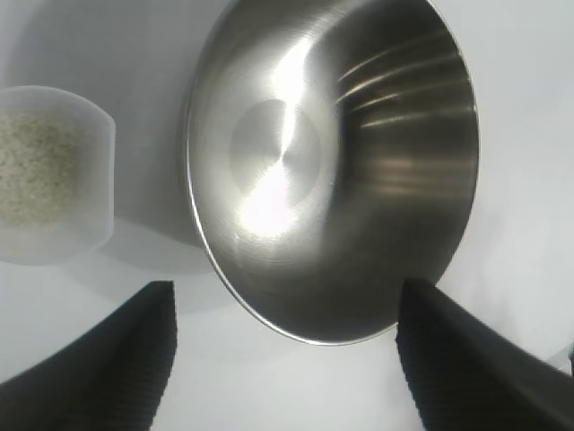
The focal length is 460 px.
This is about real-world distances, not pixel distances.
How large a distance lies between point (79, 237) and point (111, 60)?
108 mm

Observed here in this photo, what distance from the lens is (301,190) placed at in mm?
332

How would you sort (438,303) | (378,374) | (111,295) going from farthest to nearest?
1. (378,374)
2. (111,295)
3. (438,303)

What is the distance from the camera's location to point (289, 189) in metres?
0.324

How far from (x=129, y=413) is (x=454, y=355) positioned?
64mm

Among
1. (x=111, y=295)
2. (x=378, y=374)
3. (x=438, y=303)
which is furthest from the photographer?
(x=378, y=374)

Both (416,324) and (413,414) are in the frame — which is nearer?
(416,324)

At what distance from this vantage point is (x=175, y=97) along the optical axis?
302 mm

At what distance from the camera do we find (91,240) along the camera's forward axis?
27.9 cm

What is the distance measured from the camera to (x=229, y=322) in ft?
1.095

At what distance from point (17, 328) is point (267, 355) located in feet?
0.557

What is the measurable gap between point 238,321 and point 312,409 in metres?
0.109

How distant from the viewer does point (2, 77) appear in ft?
0.814

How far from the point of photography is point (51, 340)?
10.63 inches

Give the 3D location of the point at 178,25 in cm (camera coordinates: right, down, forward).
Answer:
(-7.4, -11.5, 30.2)

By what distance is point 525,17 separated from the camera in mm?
443

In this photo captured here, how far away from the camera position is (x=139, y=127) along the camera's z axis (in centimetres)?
29.2

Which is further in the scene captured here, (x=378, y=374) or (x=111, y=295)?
(x=378, y=374)

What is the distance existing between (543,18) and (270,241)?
0.363 meters

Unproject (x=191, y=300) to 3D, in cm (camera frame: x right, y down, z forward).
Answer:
(-6.9, 6.6, 31.7)

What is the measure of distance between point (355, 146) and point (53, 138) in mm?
191

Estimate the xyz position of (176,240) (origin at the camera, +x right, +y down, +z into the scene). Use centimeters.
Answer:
(-7.8, 2.4, 31.0)

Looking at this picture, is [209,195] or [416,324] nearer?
[416,324]
